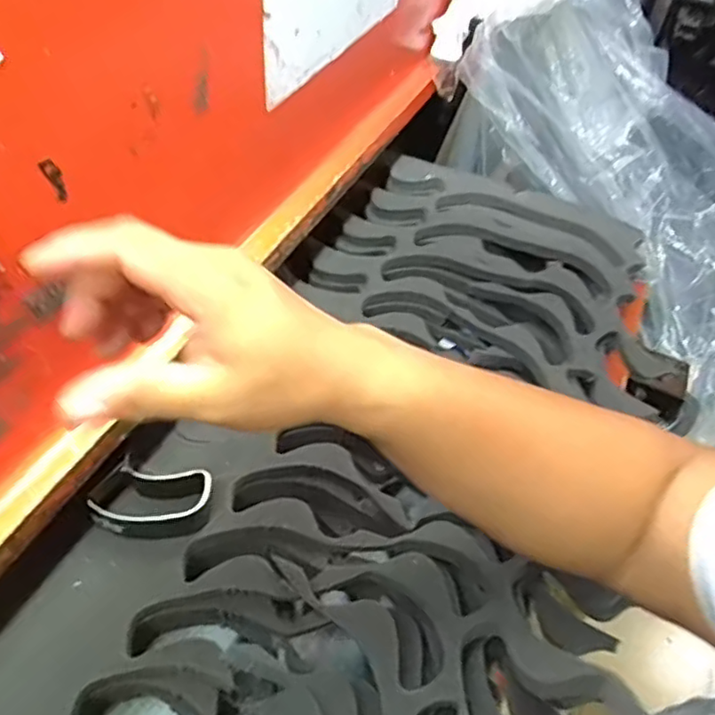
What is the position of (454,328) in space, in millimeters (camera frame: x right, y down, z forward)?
(97, -30, 631)

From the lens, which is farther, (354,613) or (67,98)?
(354,613)

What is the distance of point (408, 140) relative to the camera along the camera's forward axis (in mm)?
1097

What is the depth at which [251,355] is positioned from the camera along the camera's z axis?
0.265 m

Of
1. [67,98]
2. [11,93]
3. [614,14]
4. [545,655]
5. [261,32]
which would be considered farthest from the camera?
[614,14]

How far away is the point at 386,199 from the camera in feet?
2.377

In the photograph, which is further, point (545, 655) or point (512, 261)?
point (512, 261)

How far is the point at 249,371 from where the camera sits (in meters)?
0.264

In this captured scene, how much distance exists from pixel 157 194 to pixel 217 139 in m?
0.067

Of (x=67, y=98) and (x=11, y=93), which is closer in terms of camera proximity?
(x=11, y=93)

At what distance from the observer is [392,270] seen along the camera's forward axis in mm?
646

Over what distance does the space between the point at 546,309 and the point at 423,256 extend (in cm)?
13.7

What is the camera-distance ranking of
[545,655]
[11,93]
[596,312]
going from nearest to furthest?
[11,93]
[545,655]
[596,312]

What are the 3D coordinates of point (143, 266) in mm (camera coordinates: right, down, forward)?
(-83, -36, 250)

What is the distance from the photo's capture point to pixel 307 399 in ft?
0.916

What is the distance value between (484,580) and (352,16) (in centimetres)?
46.6

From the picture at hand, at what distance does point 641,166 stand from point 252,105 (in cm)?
56.6

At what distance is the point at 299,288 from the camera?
62.4 cm

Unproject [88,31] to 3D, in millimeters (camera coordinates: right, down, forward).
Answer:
(-126, -154, 301)

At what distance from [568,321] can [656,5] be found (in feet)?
4.509

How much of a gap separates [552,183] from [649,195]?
0.153 m

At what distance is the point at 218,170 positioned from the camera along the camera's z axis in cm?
42.7

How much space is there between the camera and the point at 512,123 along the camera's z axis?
0.726 m
